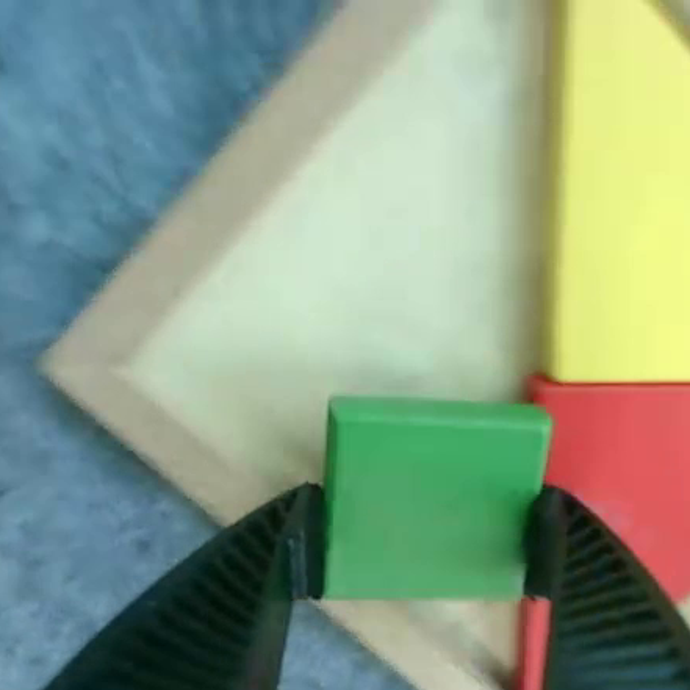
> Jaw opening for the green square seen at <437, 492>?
Somewhere near 3.3 centimeters.
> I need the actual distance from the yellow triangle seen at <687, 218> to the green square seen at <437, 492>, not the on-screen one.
It's about 5.8 centimeters.
